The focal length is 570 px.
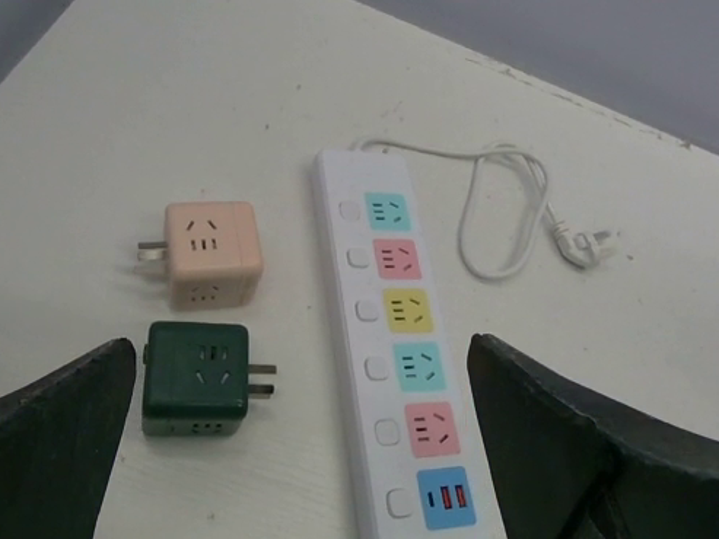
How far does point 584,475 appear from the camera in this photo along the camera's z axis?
86mm

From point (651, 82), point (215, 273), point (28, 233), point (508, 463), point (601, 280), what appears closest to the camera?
point (508, 463)

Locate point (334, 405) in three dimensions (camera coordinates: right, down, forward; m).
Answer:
(-0.017, 0.092, 0.388)

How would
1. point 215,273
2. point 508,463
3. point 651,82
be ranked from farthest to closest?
point 651,82 > point 215,273 > point 508,463

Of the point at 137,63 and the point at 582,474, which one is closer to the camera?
the point at 582,474

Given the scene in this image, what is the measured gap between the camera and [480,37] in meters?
0.654

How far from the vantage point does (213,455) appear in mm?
349

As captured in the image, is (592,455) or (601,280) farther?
(601,280)

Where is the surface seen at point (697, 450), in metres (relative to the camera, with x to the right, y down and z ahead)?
(0.045, 0.024, 0.078)

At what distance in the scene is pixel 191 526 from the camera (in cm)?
32.7

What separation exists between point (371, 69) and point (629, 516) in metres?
0.541

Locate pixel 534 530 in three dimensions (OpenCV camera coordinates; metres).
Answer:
(0.032, 0.048, 0.107)

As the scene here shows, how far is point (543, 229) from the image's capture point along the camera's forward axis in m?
0.531

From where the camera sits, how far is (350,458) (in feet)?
1.217

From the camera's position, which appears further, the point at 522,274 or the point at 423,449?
the point at 522,274

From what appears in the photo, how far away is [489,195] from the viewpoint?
528 millimetres

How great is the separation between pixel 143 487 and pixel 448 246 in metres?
0.294

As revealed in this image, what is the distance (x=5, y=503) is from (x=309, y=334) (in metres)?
0.322

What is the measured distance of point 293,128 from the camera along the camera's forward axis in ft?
1.621

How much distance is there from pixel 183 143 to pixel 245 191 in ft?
0.216

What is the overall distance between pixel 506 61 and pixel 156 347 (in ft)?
1.784

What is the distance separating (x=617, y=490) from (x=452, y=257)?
409 millimetres

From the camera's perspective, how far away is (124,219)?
1.325 ft
